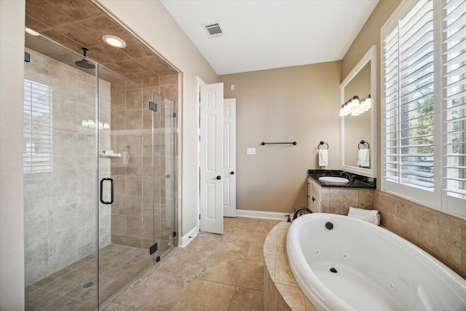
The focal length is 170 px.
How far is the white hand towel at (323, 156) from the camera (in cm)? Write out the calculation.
Opposite edges: (323, 149), (323, 166)
Physical size ≈ 29.5 cm
Apparent size = 166 - 149 = 17 px
Distance = focal length · physical size / apparent size = 170 · 29.5 / 17 = 295.0 cm
